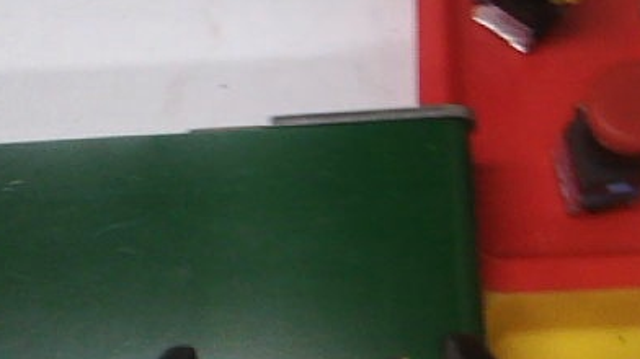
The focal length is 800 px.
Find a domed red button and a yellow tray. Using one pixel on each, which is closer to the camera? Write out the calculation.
Domed red button: pixel (635, 105), depth ≈ 29.5 cm
Yellow tray: pixel (588, 351), depth ≈ 33.9 cm
Comparison: 29.5 < 33.9
Closer: domed red button
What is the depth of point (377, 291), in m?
0.287
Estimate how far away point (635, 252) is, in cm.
35.1
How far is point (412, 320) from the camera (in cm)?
28.2
